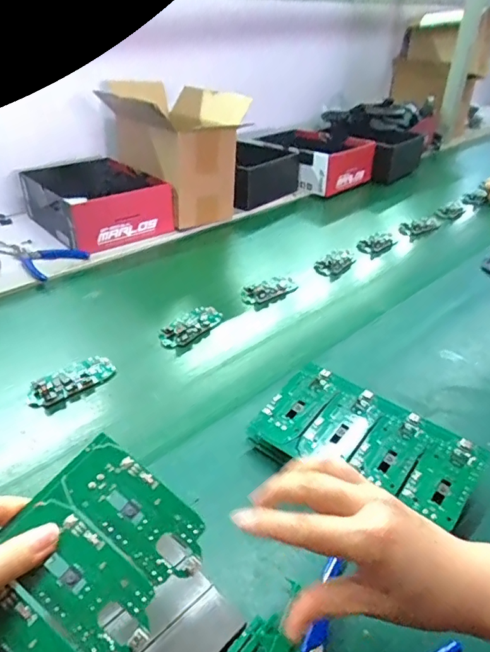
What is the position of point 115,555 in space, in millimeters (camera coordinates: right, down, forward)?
(-78, 138, 295)

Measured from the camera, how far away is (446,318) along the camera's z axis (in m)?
0.720

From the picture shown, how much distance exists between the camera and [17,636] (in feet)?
0.849

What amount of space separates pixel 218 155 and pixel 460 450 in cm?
62.4

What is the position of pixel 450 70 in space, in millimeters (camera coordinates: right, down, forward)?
(529, -658, 1263)

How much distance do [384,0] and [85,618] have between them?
60.53 inches

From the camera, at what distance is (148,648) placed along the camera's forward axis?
32.5 centimetres

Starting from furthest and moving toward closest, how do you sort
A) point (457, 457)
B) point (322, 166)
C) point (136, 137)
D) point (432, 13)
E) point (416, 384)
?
point (432, 13) > point (322, 166) > point (136, 137) > point (416, 384) > point (457, 457)

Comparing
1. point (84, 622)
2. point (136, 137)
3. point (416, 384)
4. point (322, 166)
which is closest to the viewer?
point (84, 622)

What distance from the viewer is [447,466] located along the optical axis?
0.427 m

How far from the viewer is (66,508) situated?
303mm

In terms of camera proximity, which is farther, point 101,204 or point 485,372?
point 101,204

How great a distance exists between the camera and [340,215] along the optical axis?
1177 mm

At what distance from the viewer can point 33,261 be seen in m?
0.770

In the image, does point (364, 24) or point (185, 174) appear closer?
point (185, 174)

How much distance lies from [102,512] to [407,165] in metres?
1.141

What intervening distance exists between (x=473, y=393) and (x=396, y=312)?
0.505 feet

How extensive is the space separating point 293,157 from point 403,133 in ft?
1.336

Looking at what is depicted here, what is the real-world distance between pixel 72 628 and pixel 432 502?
284 millimetres

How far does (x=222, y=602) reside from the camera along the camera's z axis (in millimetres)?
353

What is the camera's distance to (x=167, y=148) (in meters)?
0.825

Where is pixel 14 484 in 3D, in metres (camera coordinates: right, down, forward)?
(-0.213, 0.147, 0.455)
